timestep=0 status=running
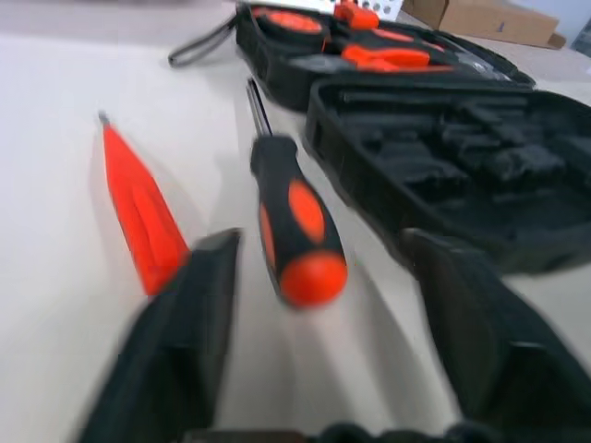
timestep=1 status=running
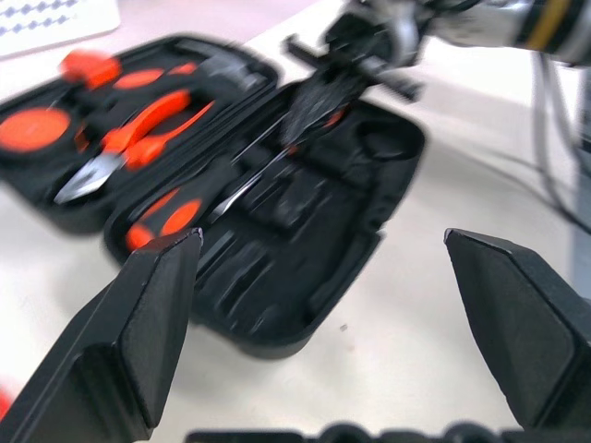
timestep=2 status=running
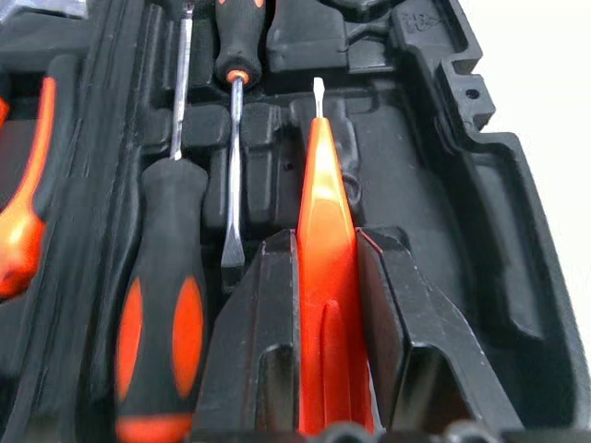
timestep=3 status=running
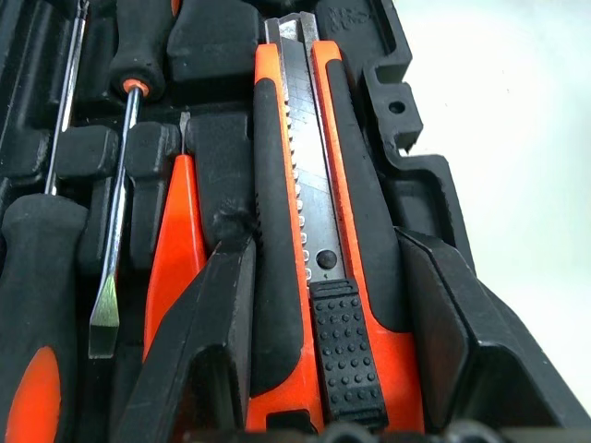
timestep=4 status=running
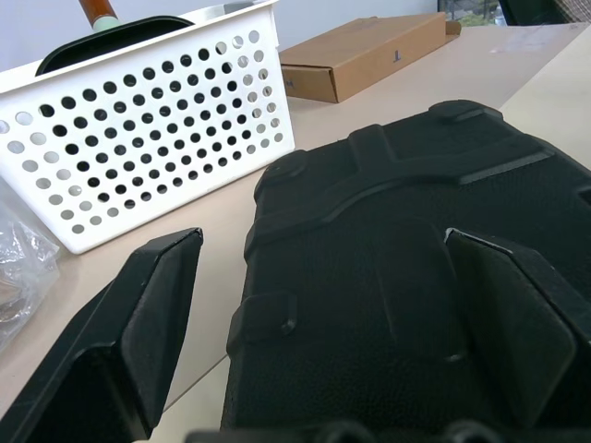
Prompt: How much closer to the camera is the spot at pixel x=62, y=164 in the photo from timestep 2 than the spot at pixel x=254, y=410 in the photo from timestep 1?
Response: 5.4 cm.

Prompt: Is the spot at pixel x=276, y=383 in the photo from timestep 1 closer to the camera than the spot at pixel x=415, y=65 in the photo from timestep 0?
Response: Yes.

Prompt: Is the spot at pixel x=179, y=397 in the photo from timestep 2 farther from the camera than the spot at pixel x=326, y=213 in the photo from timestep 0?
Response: No.

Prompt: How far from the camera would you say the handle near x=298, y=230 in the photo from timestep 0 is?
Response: 12.4 cm.

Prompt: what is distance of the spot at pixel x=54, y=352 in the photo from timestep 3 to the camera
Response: 9.2 cm.

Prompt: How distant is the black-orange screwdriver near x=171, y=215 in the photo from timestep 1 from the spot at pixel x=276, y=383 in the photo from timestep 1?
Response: 11.5 cm.

